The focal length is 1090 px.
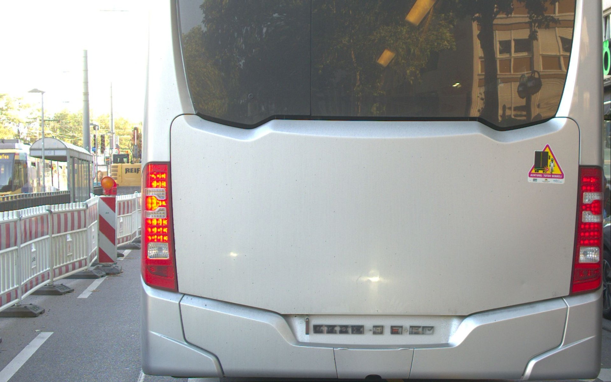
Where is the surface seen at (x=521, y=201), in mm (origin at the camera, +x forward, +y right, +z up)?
(5703, 1140, -73)

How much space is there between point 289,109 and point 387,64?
56 centimetres

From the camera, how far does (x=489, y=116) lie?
224 inches

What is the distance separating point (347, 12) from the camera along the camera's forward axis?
5713 mm

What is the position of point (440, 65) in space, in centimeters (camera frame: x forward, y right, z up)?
(573, 72, 64)

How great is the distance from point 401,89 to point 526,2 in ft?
2.61

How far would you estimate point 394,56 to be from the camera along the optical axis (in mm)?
5694

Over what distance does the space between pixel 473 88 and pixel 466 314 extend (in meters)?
1.17

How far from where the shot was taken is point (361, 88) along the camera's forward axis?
5.69 metres

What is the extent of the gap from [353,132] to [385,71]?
14.0 inches

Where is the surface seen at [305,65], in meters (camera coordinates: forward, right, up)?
(5.71, 0.01, 0.63)

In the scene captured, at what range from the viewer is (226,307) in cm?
574

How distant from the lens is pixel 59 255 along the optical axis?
45.4 feet

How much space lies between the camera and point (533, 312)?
569 cm

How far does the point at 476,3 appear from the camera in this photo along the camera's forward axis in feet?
18.7

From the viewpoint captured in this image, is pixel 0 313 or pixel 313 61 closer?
pixel 313 61

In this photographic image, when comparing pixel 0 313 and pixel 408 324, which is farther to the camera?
pixel 0 313

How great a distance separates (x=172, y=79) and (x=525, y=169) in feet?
6.26

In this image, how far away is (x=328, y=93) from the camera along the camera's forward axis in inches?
224

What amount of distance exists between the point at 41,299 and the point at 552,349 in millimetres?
8803
